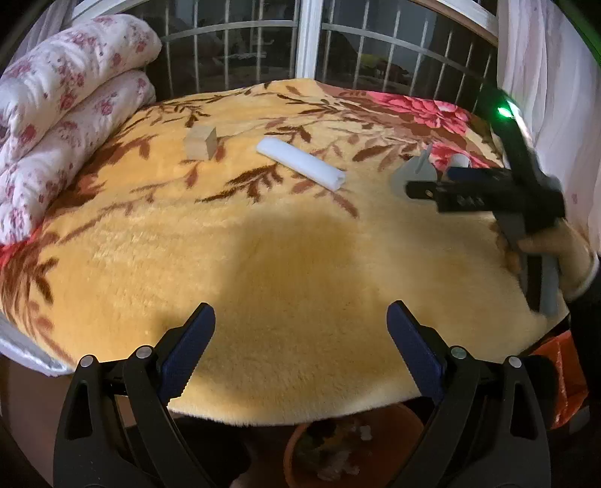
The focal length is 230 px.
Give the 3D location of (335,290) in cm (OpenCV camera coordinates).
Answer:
(2.2, 3.0, 14.9)

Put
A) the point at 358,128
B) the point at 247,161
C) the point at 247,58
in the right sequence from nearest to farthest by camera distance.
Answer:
the point at 247,161 → the point at 358,128 → the point at 247,58

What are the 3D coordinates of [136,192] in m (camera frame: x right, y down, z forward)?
(-0.198, -0.062, 0.221)

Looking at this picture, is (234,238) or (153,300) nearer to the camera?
(153,300)

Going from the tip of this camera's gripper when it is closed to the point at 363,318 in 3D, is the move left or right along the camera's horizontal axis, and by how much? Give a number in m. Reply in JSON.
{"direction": "right", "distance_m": 0.038}

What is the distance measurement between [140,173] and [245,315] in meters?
0.269

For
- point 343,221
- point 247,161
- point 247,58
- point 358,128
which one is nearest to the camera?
point 343,221

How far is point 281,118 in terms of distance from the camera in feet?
1.246

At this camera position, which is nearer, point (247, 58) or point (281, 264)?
point (281, 264)

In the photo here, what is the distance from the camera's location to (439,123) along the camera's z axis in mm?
499

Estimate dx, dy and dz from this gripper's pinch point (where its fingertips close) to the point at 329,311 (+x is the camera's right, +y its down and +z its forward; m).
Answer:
(0.017, 0.007, 0.009)

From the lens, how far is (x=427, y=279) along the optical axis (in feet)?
0.516

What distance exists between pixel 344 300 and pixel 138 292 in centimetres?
14.2

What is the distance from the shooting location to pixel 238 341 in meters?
0.123

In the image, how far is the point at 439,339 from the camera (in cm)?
7.7

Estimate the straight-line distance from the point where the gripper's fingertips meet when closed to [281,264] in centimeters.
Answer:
3.9

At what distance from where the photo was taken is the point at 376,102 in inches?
21.04

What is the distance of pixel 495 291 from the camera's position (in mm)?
156

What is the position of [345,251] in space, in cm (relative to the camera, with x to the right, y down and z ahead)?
(3.3, 0.5, 17.4)

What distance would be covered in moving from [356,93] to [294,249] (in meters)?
0.610

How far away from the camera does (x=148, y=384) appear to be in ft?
0.172

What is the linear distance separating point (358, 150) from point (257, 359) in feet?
1.045

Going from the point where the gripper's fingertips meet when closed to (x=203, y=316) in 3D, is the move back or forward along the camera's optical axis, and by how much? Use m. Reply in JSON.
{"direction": "back", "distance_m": 0.032}

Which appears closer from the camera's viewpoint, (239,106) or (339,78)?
(239,106)

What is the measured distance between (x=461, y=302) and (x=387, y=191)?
0.173 m

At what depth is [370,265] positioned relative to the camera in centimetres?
16.4

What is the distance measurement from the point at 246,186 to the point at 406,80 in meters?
0.781
